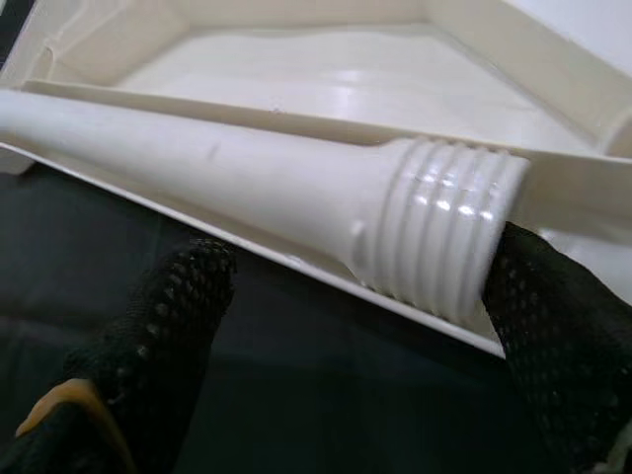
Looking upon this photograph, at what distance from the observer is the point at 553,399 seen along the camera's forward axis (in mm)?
64

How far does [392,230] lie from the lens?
0.082 metres

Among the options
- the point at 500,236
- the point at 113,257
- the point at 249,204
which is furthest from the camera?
the point at 113,257

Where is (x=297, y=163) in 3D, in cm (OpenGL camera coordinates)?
(-0.5, 1.7, -10.3)

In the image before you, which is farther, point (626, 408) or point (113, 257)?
point (113, 257)

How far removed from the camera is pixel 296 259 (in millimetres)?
108

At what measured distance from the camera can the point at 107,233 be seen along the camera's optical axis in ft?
0.813

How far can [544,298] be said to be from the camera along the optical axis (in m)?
0.068

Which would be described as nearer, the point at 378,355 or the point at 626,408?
the point at 626,408

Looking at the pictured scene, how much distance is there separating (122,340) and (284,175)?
0.190ft

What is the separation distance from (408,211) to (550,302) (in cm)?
3.0

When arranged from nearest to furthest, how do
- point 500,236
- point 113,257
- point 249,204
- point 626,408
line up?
point 626,408, point 500,236, point 249,204, point 113,257

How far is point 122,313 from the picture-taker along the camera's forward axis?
66 millimetres

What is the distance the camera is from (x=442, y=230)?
0.077 meters

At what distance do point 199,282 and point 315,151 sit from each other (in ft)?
0.147

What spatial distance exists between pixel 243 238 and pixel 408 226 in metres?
0.067

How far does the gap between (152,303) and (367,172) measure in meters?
0.051

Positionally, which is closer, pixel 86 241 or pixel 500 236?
pixel 500 236

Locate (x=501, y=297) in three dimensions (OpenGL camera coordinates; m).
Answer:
(0.038, -0.014, -0.080)

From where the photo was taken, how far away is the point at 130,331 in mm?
62

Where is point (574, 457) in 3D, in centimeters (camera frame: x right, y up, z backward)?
(4.0, -3.5, -6.0)

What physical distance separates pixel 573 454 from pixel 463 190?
47mm

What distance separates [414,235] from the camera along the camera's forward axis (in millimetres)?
80
